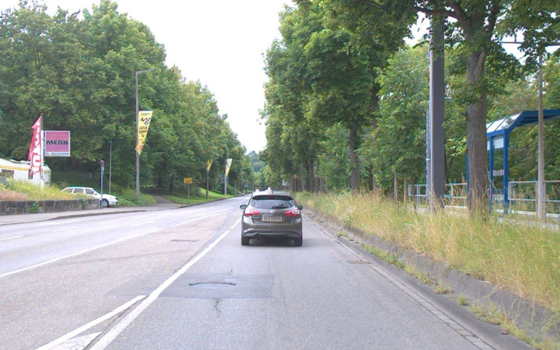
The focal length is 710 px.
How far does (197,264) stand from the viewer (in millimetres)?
14924

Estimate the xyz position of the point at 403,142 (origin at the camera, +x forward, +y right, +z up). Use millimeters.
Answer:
(25386, 4437, 1096)

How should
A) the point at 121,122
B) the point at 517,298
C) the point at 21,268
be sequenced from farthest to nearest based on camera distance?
the point at 121,122 > the point at 21,268 > the point at 517,298

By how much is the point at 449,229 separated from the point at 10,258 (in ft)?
30.6

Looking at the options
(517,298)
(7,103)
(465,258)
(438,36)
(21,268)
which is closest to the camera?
(517,298)

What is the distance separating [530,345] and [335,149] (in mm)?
41710

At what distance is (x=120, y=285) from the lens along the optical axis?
37.5 ft

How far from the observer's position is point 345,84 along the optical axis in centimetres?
3045

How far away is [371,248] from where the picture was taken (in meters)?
17.3

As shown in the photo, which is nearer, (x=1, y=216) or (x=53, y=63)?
(x=1, y=216)

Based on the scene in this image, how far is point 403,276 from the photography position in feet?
40.4

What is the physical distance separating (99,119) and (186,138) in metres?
20.5

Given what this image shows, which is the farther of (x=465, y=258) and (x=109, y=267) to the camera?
(x=109, y=267)

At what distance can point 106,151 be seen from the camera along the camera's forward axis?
2502 inches

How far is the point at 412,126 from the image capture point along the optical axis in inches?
1024

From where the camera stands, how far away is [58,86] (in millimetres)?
64540

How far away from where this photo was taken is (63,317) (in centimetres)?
843

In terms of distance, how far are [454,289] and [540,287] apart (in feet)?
8.48

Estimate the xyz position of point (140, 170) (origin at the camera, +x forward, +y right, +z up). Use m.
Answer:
(61.54, -12.03, 0.34)

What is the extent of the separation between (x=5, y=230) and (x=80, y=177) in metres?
40.7

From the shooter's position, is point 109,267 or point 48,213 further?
point 48,213

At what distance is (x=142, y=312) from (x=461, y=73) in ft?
38.9

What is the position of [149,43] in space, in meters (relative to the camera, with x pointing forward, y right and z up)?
(78.79, -14.36, 13.81)
